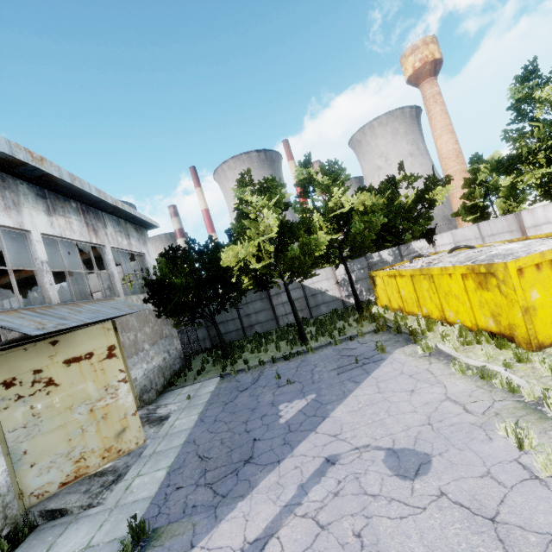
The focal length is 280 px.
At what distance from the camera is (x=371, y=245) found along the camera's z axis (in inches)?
731

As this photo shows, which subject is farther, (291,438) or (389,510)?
(291,438)

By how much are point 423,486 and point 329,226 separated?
15.4m

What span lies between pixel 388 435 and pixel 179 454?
19.1 ft

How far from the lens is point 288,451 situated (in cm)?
662

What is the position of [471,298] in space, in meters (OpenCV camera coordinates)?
(6.85, 0.80, 9.67)

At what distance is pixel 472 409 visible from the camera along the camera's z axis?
6.09m

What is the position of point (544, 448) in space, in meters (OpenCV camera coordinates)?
(4.06, 2.60, 4.17)

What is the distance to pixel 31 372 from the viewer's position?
7.22 m

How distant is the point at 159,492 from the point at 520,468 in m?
7.30

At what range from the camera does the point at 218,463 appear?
6.95 meters

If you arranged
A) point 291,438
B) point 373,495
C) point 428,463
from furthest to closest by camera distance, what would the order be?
1. point 291,438
2. point 428,463
3. point 373,495

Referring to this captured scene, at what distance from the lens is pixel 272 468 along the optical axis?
618 centimetres

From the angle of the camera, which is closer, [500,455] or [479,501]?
[479,501]

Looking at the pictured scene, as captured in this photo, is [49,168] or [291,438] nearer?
[291,438]

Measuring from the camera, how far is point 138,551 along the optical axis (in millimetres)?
4789

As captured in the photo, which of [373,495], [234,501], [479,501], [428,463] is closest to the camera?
[479,501]

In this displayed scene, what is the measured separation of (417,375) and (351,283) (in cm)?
1131

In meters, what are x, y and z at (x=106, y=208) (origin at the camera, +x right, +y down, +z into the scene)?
(-8.68, -3.47, 14.13)

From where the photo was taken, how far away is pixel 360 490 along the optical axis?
16.2ft

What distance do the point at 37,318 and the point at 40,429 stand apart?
2.89 metres

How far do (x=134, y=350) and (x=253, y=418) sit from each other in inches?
299

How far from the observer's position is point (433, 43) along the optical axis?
56.4 meters
